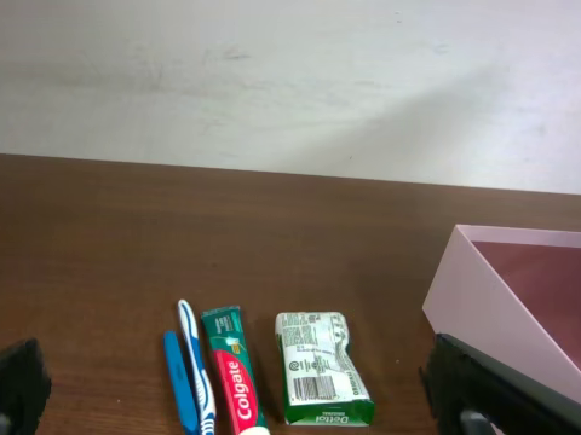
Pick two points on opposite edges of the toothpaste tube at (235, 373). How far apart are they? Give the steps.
Physical span ≈ 2.2 cm
Endpoints: (220, 377), (251, 369)
Span in pixels = √((251 − 220)² + (377 − 369)²) = 32 px
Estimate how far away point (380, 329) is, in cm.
34.2
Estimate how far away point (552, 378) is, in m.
0.208
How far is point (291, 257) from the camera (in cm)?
43.0
